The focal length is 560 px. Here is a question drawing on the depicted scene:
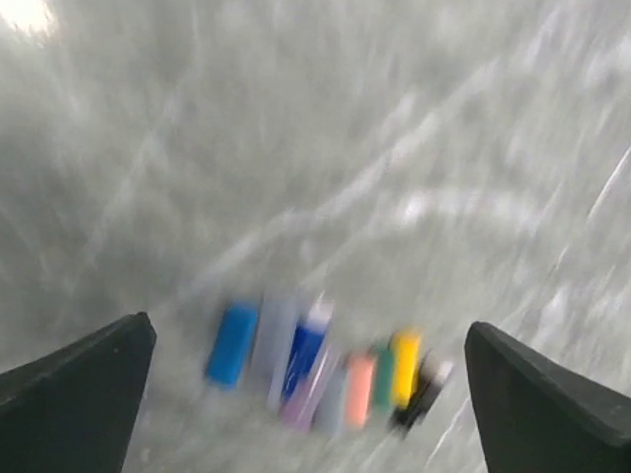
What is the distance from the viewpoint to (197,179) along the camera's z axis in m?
0.194

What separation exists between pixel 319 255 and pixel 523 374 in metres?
0.130

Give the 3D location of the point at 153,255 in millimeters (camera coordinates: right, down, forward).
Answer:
(-55, 7, 192)

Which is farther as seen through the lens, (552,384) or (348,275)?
(348,275)

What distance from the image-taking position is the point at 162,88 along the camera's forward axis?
18.2 centimetres

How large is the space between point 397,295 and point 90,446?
0.167 metres

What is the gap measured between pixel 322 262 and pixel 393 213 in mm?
40

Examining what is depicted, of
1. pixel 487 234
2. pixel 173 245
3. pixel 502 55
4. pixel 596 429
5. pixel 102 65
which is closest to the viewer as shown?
pixel 596 429

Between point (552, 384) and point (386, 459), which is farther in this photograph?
point (386, 459)

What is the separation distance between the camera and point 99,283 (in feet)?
0.606

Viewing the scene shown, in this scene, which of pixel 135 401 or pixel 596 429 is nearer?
pixel 596 429

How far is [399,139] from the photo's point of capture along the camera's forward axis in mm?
236

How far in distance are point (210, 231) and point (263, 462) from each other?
0.107 metres

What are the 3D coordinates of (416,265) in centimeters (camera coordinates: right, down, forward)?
(4.7, 1.4, 25.7)

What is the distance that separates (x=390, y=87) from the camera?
0.745 ft

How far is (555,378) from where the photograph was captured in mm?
100

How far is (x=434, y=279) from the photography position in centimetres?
26.5

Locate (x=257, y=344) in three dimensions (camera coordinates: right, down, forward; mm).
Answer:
(-23, 43, 220)

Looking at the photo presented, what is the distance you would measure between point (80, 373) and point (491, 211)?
21.8 cm

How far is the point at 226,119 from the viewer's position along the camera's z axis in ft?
0.639

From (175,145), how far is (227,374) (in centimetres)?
8.6

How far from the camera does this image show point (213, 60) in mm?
188

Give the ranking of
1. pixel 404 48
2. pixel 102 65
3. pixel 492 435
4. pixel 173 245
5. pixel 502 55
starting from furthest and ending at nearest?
pixel 502 55 → pixel 404 48 → pixel 173 245 → pixel 102 65 → pixel 492 435
